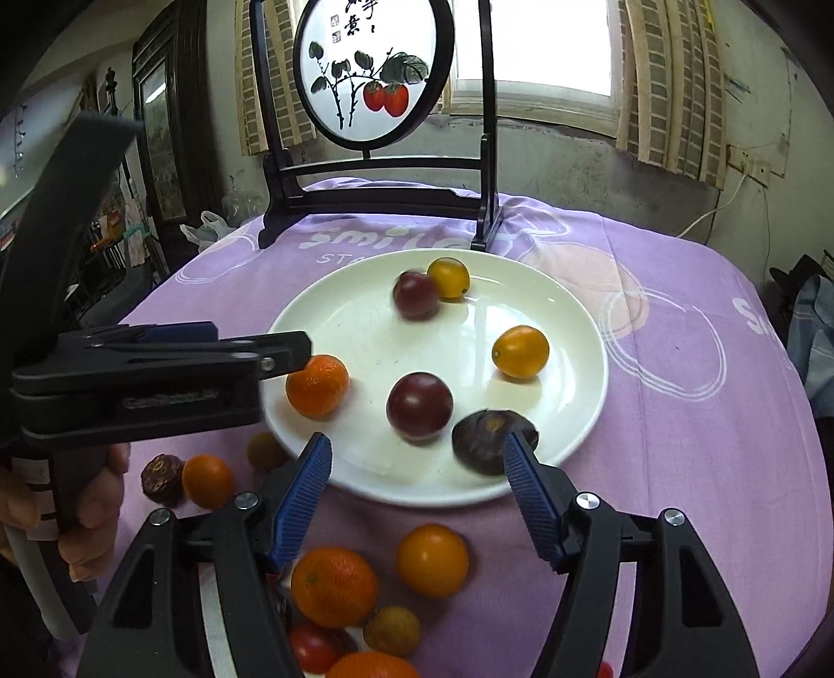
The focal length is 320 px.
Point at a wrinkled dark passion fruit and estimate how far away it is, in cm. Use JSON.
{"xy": [493, 441], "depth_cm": 16.1}
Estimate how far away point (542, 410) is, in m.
0.202
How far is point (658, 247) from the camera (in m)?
0.348
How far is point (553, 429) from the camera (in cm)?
18.3
